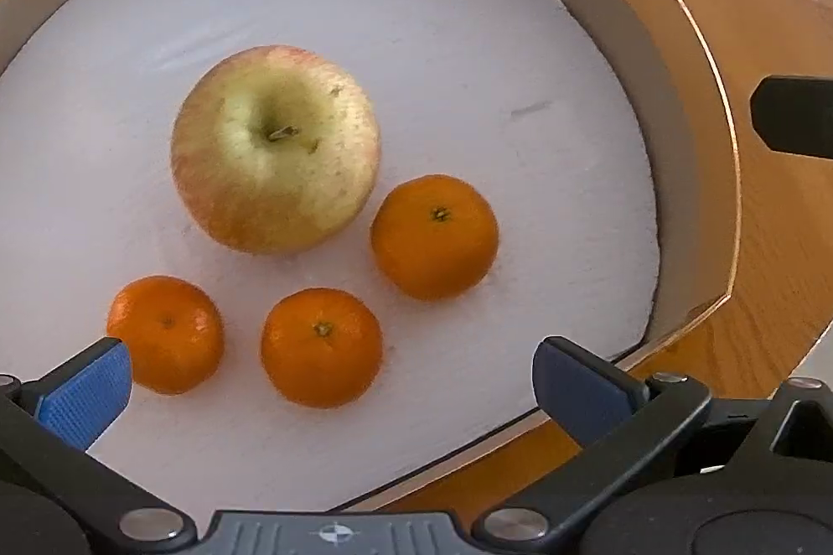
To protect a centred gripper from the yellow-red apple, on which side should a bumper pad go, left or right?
left
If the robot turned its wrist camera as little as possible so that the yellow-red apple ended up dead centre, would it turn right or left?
left
